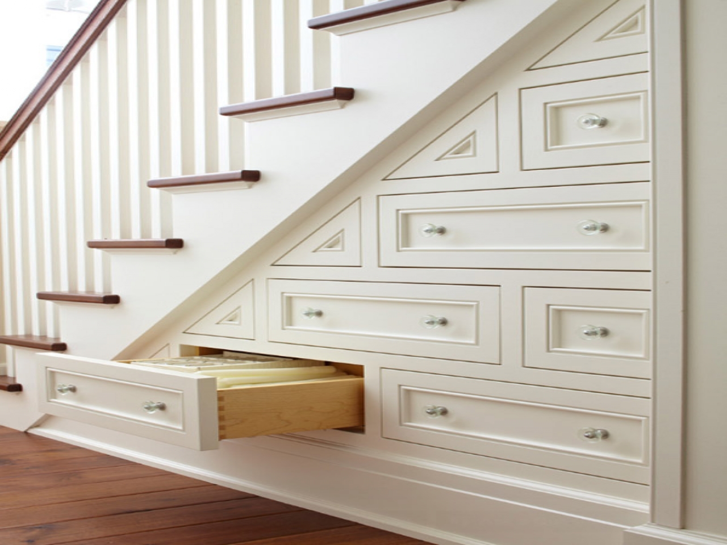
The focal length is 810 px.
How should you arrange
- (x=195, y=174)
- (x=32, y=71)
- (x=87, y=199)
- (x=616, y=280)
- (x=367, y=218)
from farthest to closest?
1. (x=32, y=71)
2. (x=87, y=199)
3. (x=195, y=174)
4. (x=367, y=218)
5. (x=616, y=280)

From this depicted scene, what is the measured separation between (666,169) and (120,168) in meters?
1.52

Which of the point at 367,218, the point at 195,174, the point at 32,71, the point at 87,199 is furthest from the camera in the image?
the point at 32,71

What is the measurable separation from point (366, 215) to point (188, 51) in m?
0.76

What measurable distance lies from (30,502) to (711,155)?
1.49m

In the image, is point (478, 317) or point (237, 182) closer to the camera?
point (478, 317)

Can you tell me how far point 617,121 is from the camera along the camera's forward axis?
1273 millimetres

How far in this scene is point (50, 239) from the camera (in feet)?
7.89

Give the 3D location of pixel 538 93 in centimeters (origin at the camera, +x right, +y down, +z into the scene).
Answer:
(29, -30, 135)

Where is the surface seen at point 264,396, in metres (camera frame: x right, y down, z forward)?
(-0.18, 0.23, 1.48)

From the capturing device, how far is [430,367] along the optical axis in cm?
151

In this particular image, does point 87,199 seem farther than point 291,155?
Yes

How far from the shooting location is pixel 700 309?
113 cm

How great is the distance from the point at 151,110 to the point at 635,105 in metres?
1.28

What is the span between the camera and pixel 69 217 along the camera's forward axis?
236cm

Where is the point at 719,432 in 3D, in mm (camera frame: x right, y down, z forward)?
(494, 222, 1126)

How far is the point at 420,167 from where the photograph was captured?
1.51m

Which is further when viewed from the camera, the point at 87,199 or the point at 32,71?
the point at 32,71

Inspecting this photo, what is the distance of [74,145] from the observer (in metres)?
2.35

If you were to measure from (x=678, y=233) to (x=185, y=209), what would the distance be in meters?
1.10

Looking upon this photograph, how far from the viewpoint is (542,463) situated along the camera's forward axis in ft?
4.49

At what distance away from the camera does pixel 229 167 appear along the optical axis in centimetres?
192

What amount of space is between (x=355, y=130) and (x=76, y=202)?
1.13 m
